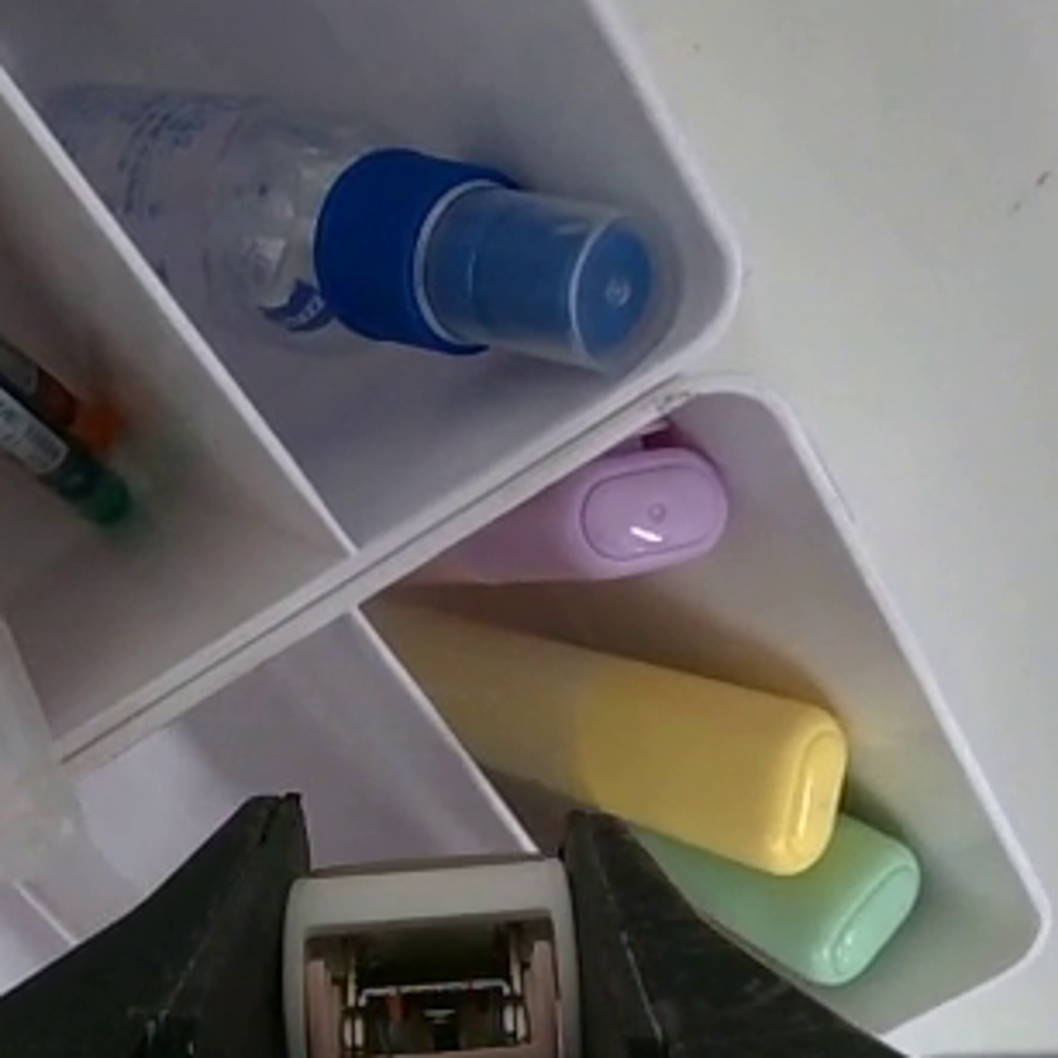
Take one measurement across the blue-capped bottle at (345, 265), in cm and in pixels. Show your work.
Real span ~ 2.5 cm
Edges: (330, 339), (373, 129)
Span in the image = sqrt((373 - 330)**2 + (339 - 129)**2) = 214 px
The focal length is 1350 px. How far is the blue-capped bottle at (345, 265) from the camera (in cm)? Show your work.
Depth = focal length * real span / span in the image = 1350 * 2.5 / 214 = 15.8 cm
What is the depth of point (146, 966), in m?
0.097
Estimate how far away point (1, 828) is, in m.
0.151
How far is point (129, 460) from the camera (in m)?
0.229
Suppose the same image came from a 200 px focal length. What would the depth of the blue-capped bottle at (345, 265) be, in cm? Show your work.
Depth = focal length * real span / span in the image = 200 * 2.5 / 214 = 2.3 cm
